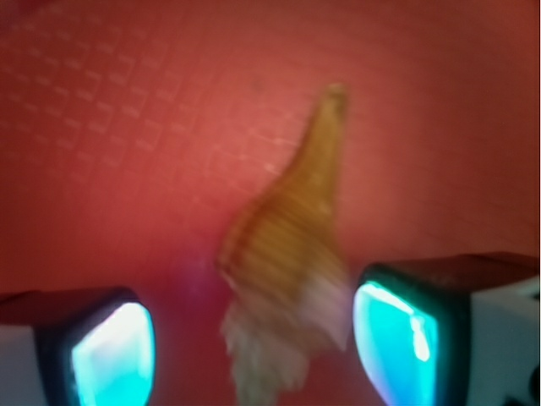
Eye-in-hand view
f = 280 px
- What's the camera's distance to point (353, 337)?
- Somewhere near 0.083 m.
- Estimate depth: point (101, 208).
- Looks like 0.083 m.
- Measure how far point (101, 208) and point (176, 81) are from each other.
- Roughly 0.045 m in a straight line.
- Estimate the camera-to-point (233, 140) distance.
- Roughly 0.084 m from the viewpoint.
